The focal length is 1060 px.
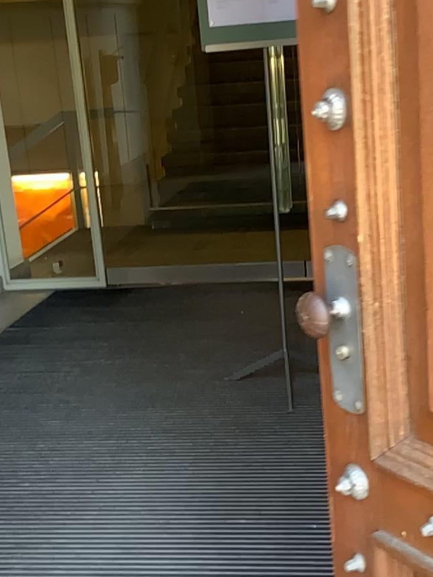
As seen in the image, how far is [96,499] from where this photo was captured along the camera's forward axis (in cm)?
354

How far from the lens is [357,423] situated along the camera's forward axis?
1.68 metres

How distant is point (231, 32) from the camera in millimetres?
4203

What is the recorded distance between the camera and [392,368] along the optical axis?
1608 mm

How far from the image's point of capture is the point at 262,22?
419 cm

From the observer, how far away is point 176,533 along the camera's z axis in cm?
326

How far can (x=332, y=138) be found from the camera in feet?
5.27

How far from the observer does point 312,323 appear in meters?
1.71

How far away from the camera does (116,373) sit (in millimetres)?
4705
